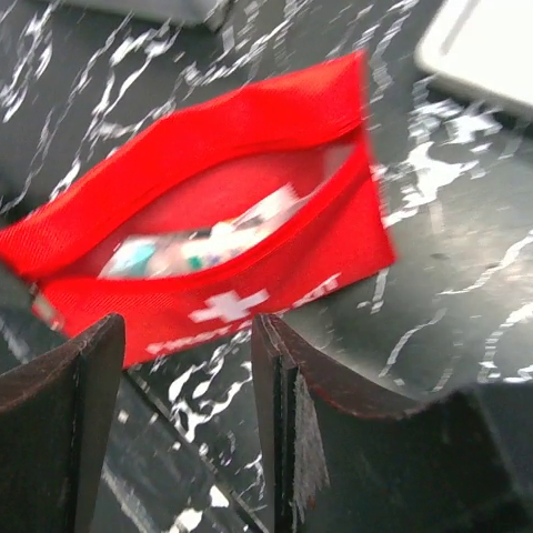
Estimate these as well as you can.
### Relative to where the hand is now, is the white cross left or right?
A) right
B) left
A

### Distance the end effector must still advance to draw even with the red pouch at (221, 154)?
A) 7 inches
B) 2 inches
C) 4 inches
C

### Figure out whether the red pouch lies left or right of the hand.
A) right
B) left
A

